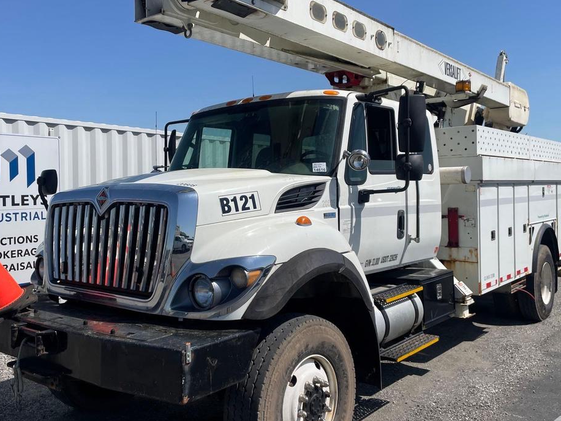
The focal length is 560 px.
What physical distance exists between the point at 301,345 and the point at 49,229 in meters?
1.95

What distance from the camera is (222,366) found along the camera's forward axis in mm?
2866

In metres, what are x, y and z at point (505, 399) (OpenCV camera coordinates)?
(1.89, 1.59, 4.86)

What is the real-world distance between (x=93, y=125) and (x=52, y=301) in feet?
13.6

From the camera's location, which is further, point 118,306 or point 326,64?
point 326,64

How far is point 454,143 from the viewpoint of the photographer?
599 cm

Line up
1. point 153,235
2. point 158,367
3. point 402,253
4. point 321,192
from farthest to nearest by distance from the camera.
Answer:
1. point 402,253
2. point 321,192
3. point 153,235
4. point 158,367

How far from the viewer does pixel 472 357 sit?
606cm

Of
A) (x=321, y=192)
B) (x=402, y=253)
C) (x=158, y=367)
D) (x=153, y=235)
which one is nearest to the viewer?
(x=158, y=367)

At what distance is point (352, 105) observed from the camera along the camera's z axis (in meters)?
4.36

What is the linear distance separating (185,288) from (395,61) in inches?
147

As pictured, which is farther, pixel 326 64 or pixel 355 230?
pixel 326 64

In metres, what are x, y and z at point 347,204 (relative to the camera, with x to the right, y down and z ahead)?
(0.49, -0.05, 4.17)

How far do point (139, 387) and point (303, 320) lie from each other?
1.07 m

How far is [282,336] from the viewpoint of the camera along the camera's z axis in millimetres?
3214

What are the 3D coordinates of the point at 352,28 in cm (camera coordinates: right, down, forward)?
(67, -169, 527)

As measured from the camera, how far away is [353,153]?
3.99 metres

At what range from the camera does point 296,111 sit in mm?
4307

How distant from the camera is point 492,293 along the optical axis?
8.04 meters

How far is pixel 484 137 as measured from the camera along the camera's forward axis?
600 centimetres

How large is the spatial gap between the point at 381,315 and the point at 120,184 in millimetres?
2171

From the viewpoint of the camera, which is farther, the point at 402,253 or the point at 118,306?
the point at 402,253

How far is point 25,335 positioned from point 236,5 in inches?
106
